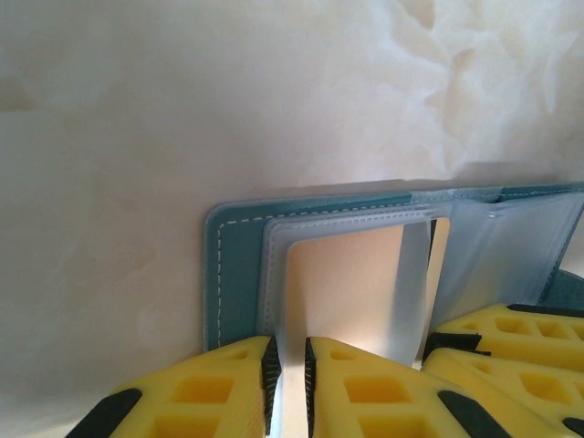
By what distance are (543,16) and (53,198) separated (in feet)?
0.443

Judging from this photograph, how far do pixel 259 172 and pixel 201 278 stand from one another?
28 millimetres

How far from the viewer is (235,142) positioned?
2.92 inches

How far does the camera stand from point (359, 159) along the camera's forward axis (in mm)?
91

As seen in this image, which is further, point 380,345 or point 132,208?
point 380,345

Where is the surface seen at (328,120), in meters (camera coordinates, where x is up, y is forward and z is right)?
(0.023, 0.083, 0.010)

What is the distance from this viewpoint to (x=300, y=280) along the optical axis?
9.2cm

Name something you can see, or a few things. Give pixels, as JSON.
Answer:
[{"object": "clear sleeve", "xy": [274, 274]}]

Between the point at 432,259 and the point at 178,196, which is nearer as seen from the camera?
the point at 178,196

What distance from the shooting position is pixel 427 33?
8.6 cm

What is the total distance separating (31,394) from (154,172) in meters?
0.053

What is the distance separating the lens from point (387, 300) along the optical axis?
0.110 m

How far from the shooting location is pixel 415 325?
0.120 meters

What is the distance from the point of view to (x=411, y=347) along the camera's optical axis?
12.3 centimetres

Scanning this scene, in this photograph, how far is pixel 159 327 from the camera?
82 millimetres

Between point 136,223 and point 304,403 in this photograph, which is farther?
point 304,403

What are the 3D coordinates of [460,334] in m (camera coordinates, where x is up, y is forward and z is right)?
(-0.038, 0.120, 0.059)

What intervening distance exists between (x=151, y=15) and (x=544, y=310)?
155 millimetres
